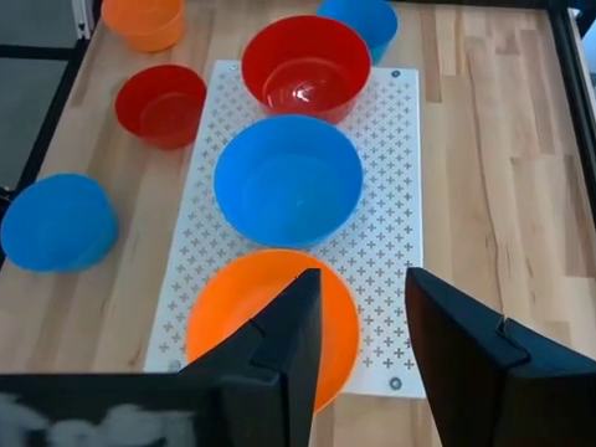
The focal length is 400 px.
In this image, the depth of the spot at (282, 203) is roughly 36 cm.
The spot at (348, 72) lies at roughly 40 cm from the camera.
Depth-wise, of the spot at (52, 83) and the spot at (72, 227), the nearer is the spot at (72, 227).
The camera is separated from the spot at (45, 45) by 185 cm.
